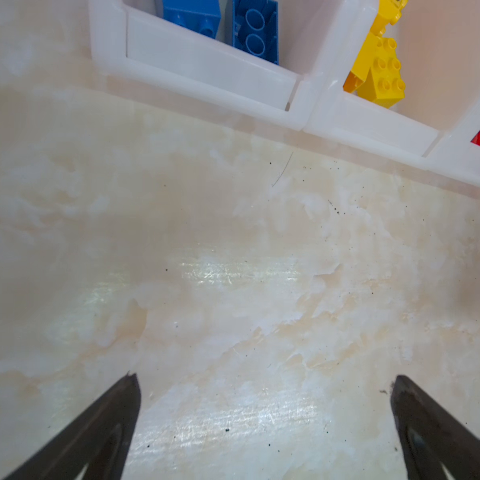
If you cut the photo vertically between the blue brick at (253,35) and the yellow lego at (383,87), would the yellow lego at (383,87) be on the right-hand piece?
Answer: yes
If the image were flipped horizontally, which would be further left, the yellow lego at (383,87) or the blue brick at (253,35)?
Answer: the yellow lego
